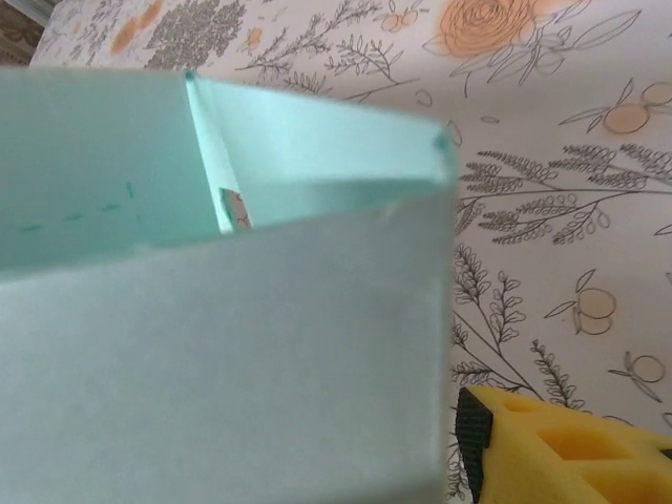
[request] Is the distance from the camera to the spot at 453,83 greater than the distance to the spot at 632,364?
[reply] Yes
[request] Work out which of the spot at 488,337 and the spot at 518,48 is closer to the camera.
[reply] The spot at 488,337
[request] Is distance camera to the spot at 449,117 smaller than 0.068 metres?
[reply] No
